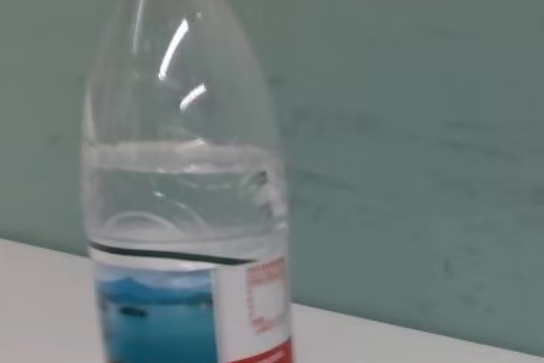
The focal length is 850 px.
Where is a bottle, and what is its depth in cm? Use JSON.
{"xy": [184, 182], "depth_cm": 24.7}
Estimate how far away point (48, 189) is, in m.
0.795
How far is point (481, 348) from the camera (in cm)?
54.0
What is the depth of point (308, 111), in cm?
59.2
